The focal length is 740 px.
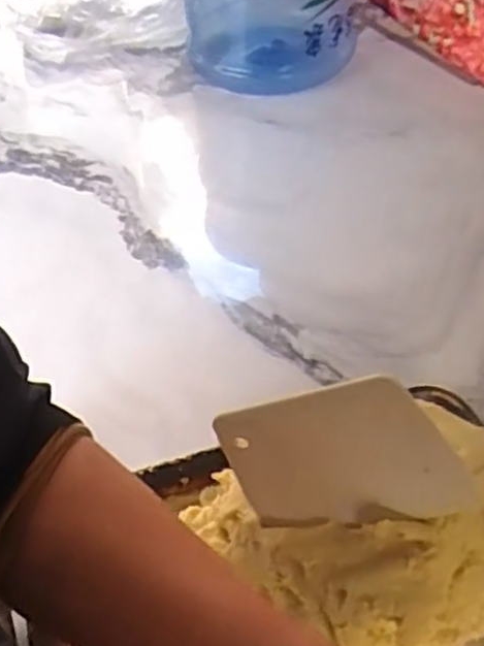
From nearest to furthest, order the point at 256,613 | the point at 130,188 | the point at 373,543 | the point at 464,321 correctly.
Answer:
1. the point at 256,613
2. the point at 373,543
3. the point at 464,321
4. the point at 130,188

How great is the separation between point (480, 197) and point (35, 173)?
0.606 m

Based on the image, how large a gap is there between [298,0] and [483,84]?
0.307 metres

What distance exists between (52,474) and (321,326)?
52.5 cm

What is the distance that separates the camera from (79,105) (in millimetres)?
1205

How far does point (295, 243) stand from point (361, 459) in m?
0.545

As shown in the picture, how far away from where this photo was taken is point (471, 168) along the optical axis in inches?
40.04

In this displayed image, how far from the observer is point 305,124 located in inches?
42.43

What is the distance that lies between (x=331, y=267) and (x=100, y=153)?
406mm

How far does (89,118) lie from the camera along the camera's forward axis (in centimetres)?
116.9

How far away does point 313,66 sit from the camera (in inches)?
44.91

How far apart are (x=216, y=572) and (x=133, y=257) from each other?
64.8cm

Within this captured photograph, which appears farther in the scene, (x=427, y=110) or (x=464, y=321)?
(x=427, y=110)

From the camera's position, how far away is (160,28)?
1.282m

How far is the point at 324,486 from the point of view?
41.6 cm

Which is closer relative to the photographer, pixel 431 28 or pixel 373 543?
pixel 373 543

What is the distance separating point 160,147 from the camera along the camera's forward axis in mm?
1118

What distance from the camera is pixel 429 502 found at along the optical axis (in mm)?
399

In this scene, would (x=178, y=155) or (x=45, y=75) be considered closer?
(x=178, y=155)

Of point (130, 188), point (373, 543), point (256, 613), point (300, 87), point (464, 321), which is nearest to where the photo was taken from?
point (256, 613)

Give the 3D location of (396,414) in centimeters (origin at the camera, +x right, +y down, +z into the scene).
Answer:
(7.5, 4.5, 37.2)

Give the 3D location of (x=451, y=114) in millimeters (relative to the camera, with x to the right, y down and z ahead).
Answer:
(298, -301, 1098)

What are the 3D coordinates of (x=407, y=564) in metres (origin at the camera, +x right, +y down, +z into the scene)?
(0.086, 0.128, 0.400)
